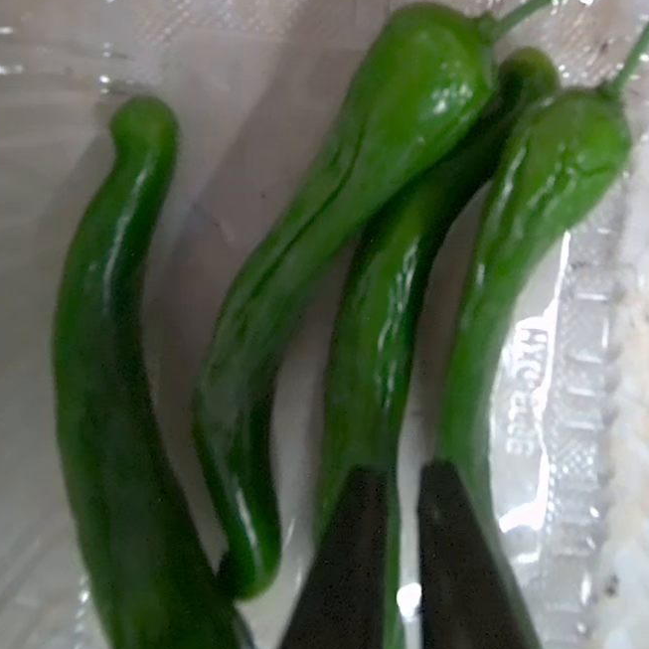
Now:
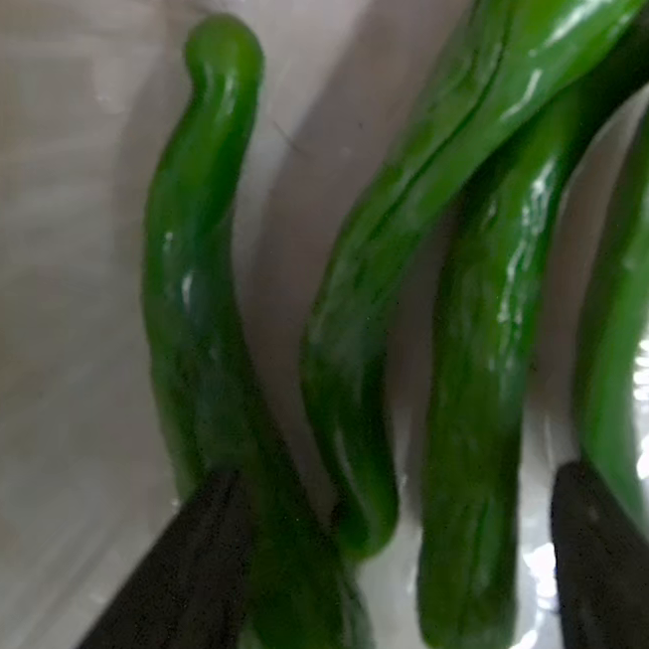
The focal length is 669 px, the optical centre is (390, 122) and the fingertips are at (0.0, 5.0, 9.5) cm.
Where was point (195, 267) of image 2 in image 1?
[106, 325]
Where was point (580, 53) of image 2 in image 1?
[428, 145]
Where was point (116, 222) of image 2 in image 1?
[37, 286]
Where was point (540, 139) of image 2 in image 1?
[409, 211]
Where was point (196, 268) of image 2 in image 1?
[106, 326]
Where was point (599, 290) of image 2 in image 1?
[462, 350]
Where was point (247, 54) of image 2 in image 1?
[165, 132]
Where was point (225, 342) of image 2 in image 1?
[131, 390]
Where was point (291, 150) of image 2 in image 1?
[198, 218]
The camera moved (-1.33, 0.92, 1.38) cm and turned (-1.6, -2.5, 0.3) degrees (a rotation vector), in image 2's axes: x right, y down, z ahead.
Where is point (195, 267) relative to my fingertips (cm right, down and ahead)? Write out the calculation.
Same point in image 1: (106, 325)
Lens distortion: small
Corrected for the turn = (106, 325) rotated by (1.6, 2.5, -0.3) degrees = (143, 303)
Disparity in x = 143 − 195 = -52 px
Pixels from centre = 143 − 390 = -247 px
Depth = (focal length × move right − pixels from centre × move ahead) / disparity = (669 × (-1.33) − (-247) × 1.38) / (-52) = (-889.77 − (-340.86)) / (-52) = -548.91 / (-52) = 10.6 cm
Right of the camera = (x − centre x) × depth / focal length = (195 − 390) × 10.6 / 669 = -3.1 cm
Down from the camera = (y − centre y) × depth / focal length = (267 − 122) × 10.6 / 669 = 2.3 cm
From the fingertips = (right, down, depth) − fingertips = (-3.1, 2.3, 10.6) − (0.0, 5.0, 9.5) = (-3.1, -2.7, 1.1) cm
Is that point where the fingertips would close? no
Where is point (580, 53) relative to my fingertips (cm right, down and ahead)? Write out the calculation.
Same point in image 1: (428, 145)
Lens distortion: small
Corrected for the turn = (428, 145) rotated by (1.6, 2.5, -0.3) degrees = (457, 126)
Disparity in x = 457 − 580 = -123 px
Pixels from centre = 457 − 390 = 67 px
Depth = (focal length × move right − pixels from centre × move ahead) / disparity = (669 × (-1.33) − 67 × 1.38) / (-123) = (-889.77 − 92.46) / (-123) = -982.23 / (-123) = 8.0 cm
Right of the camera = (x − centre x) × depth / focal length = (580 − 390) × 8.0 / 669 = 2.3 cm
Down from the camera = (y − centre y) × depth / focal length = (53 − 122) × 8.0 / 669 = -0.8 cm
From the fingertips = (right, down, depth) − fingertips = (2.3, -0.8, 8.0) − (0.0, 5.0, 9.5) = (2.3, -5.8, -1.5) cm
Is that point where the fingertips would close? no
